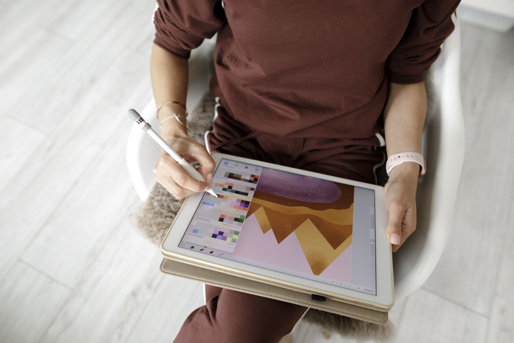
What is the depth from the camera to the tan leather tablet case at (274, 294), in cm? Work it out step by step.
Edges: (160, 265), (385, 319)
Real span across the line of sight ≈ 36.2 cm
Apparent span = √((385 - 160)² + (319 - 265)²) = 231 px
Focal length ≈ 340 px
Depth = focal length × real span / apparent span = 340 × 36.2 / 231 = 53.3 cm
